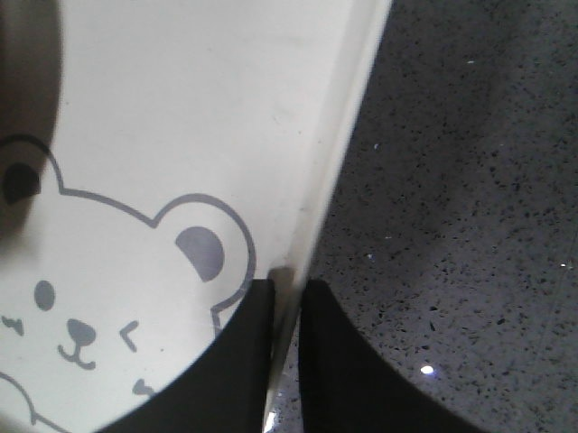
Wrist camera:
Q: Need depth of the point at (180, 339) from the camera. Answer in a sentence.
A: In this image, the depth of the point at (180, 339) is roughly 144 mm.
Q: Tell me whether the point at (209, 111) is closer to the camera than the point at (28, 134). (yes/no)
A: yes
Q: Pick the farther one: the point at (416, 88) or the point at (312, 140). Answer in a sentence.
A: Depth comparison of the point at (416, 88) and the point at (312, 140): the farther is the point at (416, 88).
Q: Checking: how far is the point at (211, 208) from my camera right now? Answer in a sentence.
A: Measured from the camera, the point at (211, 208) is 137 mm away.
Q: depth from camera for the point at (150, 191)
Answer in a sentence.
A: Along the camera's viewing axis, the point at (150, 191) is 143 mm out.
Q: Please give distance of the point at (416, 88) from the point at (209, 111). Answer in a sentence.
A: The vector from the point at (416, 88) to the point at (209, 111) has a length of 150 mm.
